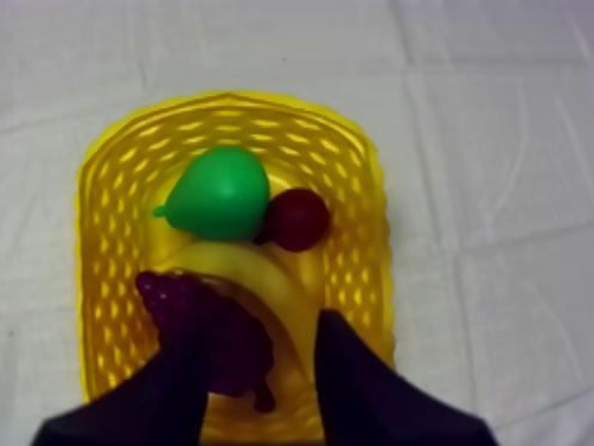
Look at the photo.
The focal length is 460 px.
> How do the pear near column 218, row 190 and point column 134, row 48 compare, which is closer to the camera?
pear near column 218, row 190
> Along the viewing direction, how far away is the yellow basket near column 107, row 214? Answer in meters.
0.274
> Camera-to-point column 266, row 293 range? Answer in meters.
0.315
> Compare the depth of the small red fruit near column 297, row 220 and point column 104, row 371; which is closer to the camera?
point column 104, row 371
> Assess if point column 555, row 103 is at a larger distance from the camera than the banana near column 273, row 285. Reply YES or NO.
YES
> What's the 3D distance the pear near column 218, row 190 to the yellow basket near column 107, row 214? Answer in meters.
0.074
> What depth does the camera see point column 17, row 95 at? Answer in meters.
0.351
> What distance separates point column 108, row 363 from the camera? Answer in meters.
0.258
